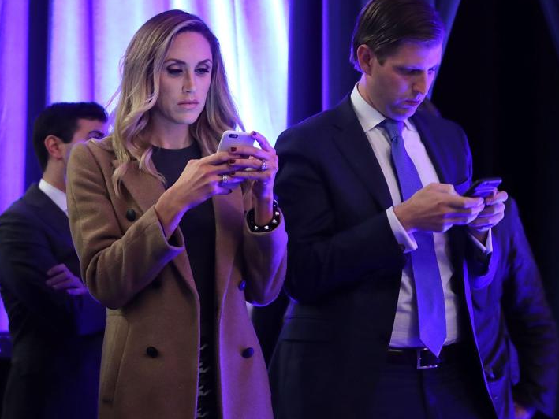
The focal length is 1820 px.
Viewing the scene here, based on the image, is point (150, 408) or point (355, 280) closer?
point (150, 408)

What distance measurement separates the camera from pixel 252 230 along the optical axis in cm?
392

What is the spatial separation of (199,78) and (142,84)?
0.49 ft

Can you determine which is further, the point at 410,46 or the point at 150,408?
the point at 410,46

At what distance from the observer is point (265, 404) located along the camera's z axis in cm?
391

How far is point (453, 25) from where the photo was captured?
7.68 m

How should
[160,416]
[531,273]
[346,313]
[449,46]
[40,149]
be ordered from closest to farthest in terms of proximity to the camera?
1. [160,416]
2. [346,313]
3. [531,273]
4. [40,149]
5. [449,46]

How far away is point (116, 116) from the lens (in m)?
4.15

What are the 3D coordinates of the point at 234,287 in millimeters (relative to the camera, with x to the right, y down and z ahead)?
(-97, 168, 3944)

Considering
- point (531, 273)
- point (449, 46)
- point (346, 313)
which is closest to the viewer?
point (346, 313)

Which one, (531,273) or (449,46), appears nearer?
(531,273)

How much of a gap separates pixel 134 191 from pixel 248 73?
3.74 meters

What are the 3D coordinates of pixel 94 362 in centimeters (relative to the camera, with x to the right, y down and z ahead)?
(-57, 47, 560)

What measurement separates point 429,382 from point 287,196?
599 mm

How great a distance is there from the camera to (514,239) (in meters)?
4.98

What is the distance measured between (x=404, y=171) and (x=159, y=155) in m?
0.72

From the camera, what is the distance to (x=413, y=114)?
4924 mm

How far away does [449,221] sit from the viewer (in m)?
4.16

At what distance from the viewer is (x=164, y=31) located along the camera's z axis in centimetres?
409

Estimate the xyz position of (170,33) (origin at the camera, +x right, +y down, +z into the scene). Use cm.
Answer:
(-24, -39, 408)

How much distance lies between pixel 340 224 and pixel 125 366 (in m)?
0.95

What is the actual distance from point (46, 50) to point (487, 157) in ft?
6.36

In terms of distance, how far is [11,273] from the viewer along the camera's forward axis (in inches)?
222
